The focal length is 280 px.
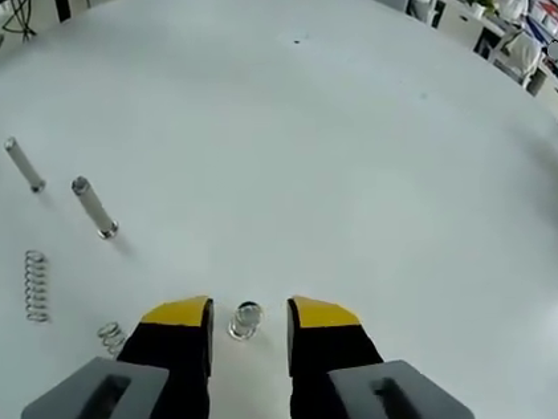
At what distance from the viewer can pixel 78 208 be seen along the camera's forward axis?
186 mm

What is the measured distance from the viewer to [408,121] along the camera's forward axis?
0.324 metres

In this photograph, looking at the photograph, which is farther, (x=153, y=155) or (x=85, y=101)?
(x=85, y=101)

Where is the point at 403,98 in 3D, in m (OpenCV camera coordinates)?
(0.186, -0.152, 0.356)

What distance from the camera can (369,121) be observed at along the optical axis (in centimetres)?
30.6

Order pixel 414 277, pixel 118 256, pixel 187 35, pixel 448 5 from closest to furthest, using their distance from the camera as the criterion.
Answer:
pixel 118 256, pixel 414 277, pixel 187 35, pixel 448 5

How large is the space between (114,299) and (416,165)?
0.308 m

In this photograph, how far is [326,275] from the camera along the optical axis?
0.652 feet

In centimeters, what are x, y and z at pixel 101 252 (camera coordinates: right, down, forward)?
(-12.7, 3.5, 17.3)

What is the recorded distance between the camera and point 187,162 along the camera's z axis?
0.754 feet

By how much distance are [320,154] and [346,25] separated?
0.421m

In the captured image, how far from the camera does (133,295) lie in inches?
6.44

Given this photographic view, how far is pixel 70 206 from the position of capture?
0.606 feet

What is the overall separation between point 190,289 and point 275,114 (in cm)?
19.5

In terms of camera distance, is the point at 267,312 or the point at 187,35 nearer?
the point at 267,312

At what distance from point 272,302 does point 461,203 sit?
23.2cm

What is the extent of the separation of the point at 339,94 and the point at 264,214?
0.664ft

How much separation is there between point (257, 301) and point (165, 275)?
65 millimetres

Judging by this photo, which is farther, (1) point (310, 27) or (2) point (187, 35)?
(1) point (310, 27)

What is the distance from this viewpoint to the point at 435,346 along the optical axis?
0.178m

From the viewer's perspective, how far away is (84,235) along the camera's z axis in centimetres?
17.6

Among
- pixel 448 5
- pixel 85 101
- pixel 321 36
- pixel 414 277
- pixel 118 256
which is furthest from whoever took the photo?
pixel 448 5

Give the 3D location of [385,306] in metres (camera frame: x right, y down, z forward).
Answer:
(0.081, 0.074, 0.192)
